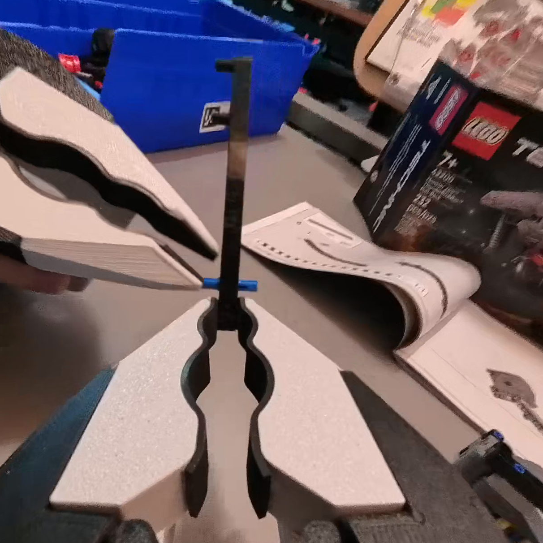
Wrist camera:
### Camera-to-spot at pixel column 433, row 338 range?
287 mm

### Is the spot at pixel column 109, row 484 in front of the spot at pixel column 119, row 390, as seen from the camera? True or false?
true

### the depth at the spot at pixel column 97, row 499?
54 mm

### How far away from the viewer does the spot at pixel column 479, row 425 sit?
233 mm

### depth from camera for the spot at pixel column 259, row 458
66 mm

### The spot at pixel column 526, row 128 is how far from the camera?
293 mm

### How far from the spot at pixel column 433, row 338 is the spot at pixel column 259, row 458?
254 mm

